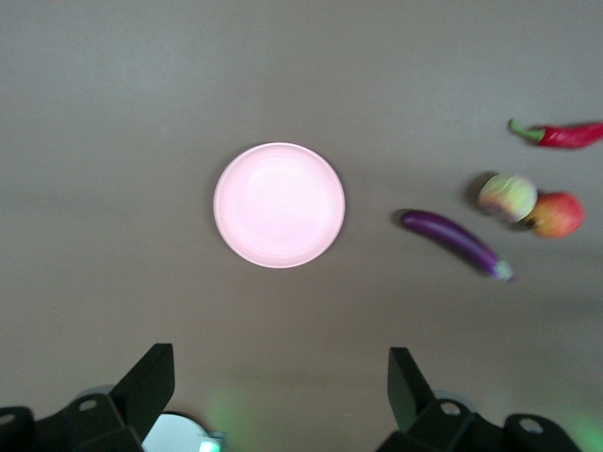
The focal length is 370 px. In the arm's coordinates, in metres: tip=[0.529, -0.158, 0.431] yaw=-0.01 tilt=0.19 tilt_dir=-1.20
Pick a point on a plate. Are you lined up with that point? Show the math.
Plate: at (280, 203)
Where the gripper would land: (277, 198)
Offset right in the picture: about 0.003 m
Offset up in the picture: about -0.008 m
Picture right, in the arm's axes = (cos(yaw), sin(yaw)) = (cos(-0.01), sin(-0.01)) = (1.000, -0.010)
Picture up, in the arm's axes = (-sin(yaw), cos(yaw)) = (0.010, 1.000)
Move = offset right * picture right + offset up * picture up = 0.003 * (1.000, -0.010) + (-0.008) * (0.010, 1.000) = (0.003, -0.008) m
Target = tip + move = (0.529, -0.158) + (0.003, -0.008) = (0.532, -0.166) m
Length of the move = sqrt(0.003^2 + (-0.008)^2) = 0.009 m
Lined up (within 0.02 m)? 0.009 < 0.02, so yes
